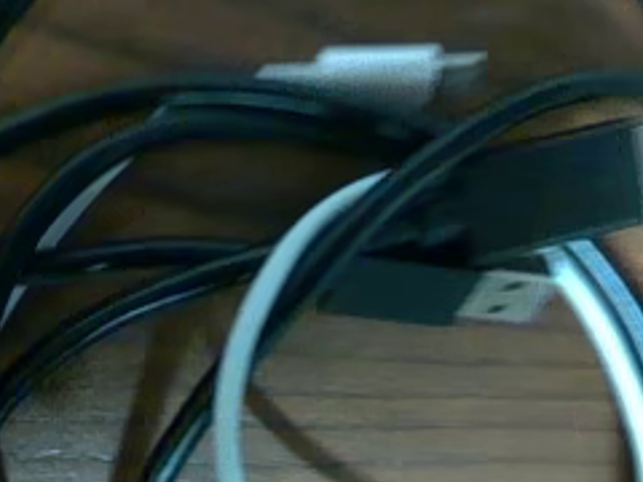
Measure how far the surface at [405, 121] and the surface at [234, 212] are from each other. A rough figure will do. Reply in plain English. The Euclidean distance from the surface at [405, 121] to the surface at [234, 212] measures 1 inch.
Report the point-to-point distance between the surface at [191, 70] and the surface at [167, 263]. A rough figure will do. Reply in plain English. The direct distance between the surface at [191, 70] and the surface at [167, 263] works out to 1 inch.
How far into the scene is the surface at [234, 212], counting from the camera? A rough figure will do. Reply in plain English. From the lens, the surface at [234, 212] is about 5 inches away.
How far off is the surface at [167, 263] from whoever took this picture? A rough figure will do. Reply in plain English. Measured from the camera, the surface at [167, 263] is 5 inches away.
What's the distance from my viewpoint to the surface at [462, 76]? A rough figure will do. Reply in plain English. The scene depth at the surface at [462, 76] is 5 inches.
